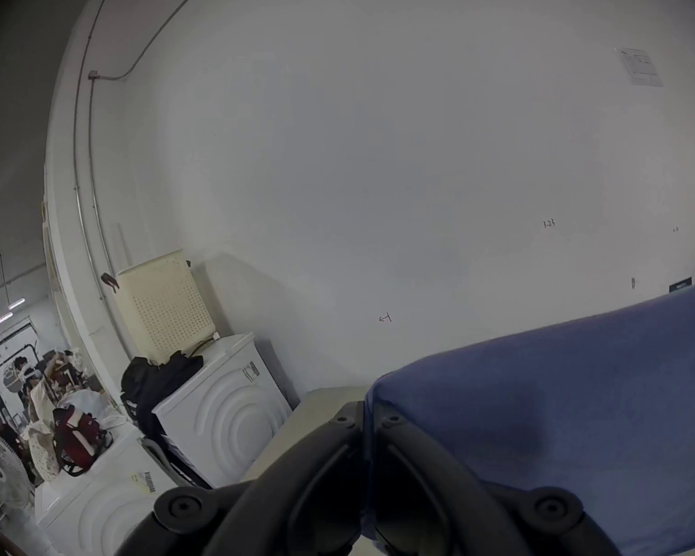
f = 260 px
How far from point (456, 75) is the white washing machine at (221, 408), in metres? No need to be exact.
About 1.43 metres.
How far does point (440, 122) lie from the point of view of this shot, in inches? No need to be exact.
Roughly 27 inches from the viewpoint.
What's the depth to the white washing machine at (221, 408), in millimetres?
About 837 millimetres.
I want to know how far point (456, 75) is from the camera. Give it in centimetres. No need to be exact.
The camera is 60 centimetres from point (456, 75).
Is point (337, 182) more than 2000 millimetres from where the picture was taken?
no
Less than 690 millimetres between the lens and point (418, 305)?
no
